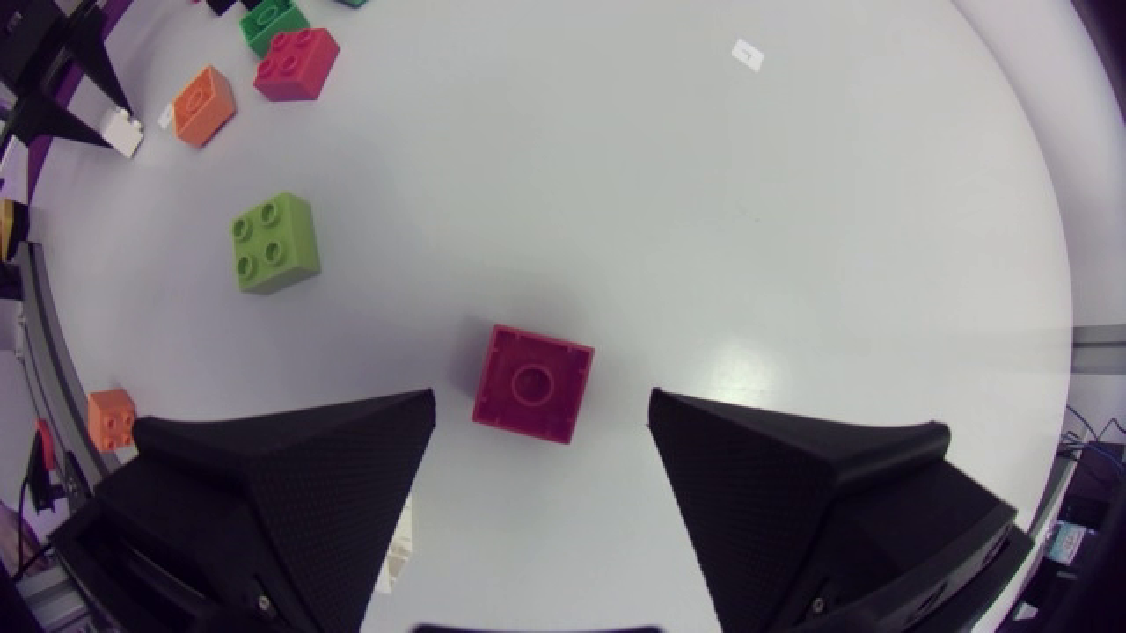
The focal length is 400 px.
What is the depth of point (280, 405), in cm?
13.9
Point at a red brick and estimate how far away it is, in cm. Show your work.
Pixel: (533, 378)
Opposite edges: (519, 432), (544, 335)
Apparent span = sqrt((544 - 519)^2 + (432 - 335)^2) = 100 px
Real span: about 3.3 cm
Distance from the camera = focal length * real span / apparent span = 400 * 3.3 / 100 = 13.2 cm
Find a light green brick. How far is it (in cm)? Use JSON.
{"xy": [275, 241], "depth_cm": 12.3}
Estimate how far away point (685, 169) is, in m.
0.149
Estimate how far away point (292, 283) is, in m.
0.142
